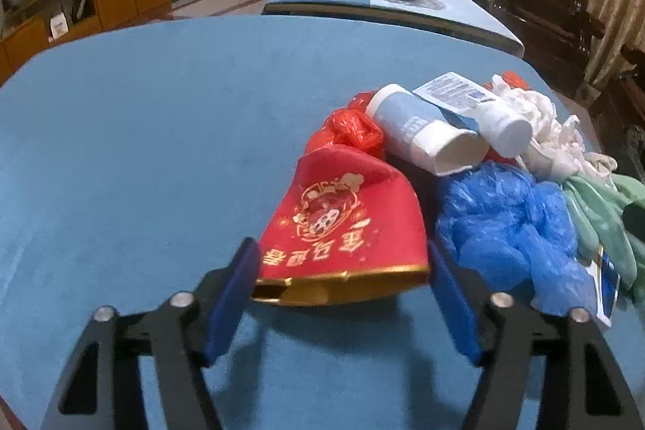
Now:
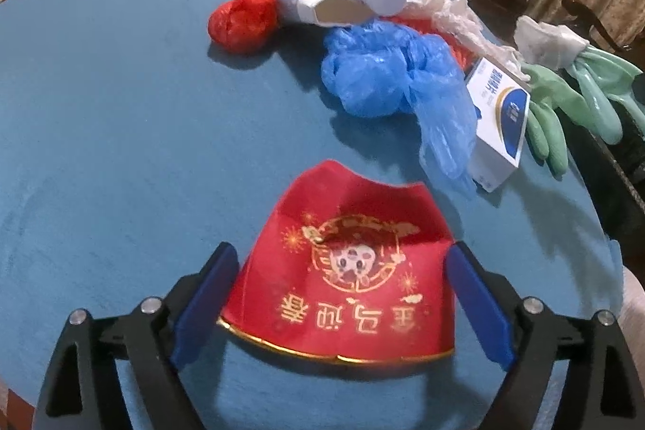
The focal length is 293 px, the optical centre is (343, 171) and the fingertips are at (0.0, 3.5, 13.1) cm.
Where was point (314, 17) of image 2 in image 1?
[433, 166]
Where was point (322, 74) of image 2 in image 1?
[440, 238]
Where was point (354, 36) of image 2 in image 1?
[474, 195]
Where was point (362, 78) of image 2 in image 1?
[493, 262]
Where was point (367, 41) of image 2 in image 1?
[487, 201]
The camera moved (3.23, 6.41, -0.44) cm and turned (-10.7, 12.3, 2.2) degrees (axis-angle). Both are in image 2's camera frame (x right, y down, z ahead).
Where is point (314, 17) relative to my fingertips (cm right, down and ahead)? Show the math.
In image 1: (433, 166)
Lens distortion: too large to triangulate
Estimated depth ≈ 15.9 cm
Right of the camera ≈ -1.7 cm
Down from the camera ≈ -9.3 cm
From the fingertips = (right, down, depth) − fingertips = (-1.7, -9.3, 15.9) − (0.0, 3.5, 13.1) = (-1.7, -12.8, 2.8) cm
Between the fingers? no
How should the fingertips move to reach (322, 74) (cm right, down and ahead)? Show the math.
In image 1: (440, 238)
Lens distortion: small
Corrected for the turn = (440, 238) rotated by (10.7, -12.3, -2.2) degrees = (374, 178)
Shift in y = 178 − 74 = 104 px
Pixels from centre = 178 − 171 = 7 px
Depth = (focal length × move down − pixels from centre × move ahead) / shift = (293 × 6.41 − 7 × (-0.44)) / 104 = (1878.13 − (-3.08)) / 104 = 1881.21 / 104 = 18.1 cm
Right of the camera ≈ -1.3 cm
Down from the camera ≈ -6.2 cm
From the fingertips = (right, down, depth) − fingertips = (-1.3, -6.2, 18.1) − (0.0, 3.5, 13.1) = (-1.3, -9.7, 5.0) cm
Between the fingers? no
